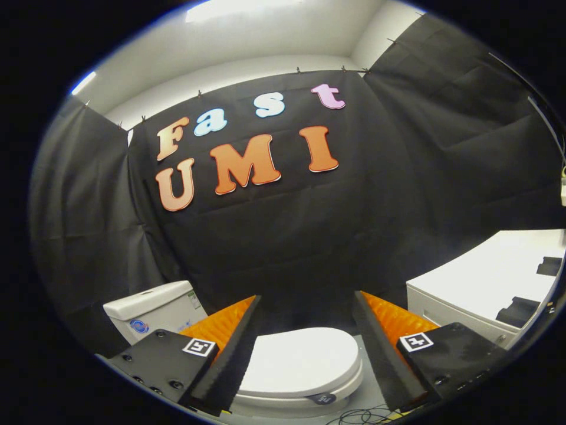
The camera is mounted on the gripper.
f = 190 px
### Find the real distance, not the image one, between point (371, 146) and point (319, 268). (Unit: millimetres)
roughly 932 mm

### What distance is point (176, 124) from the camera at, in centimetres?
Roughly 124.3 cm from the viewpoint.

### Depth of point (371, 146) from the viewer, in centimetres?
Depth: 107.6 cm.

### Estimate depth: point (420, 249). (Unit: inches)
I'd estimate 38.9 in.

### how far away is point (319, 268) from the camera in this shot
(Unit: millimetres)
About 1066 mm.

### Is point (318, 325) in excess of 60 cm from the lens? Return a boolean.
True

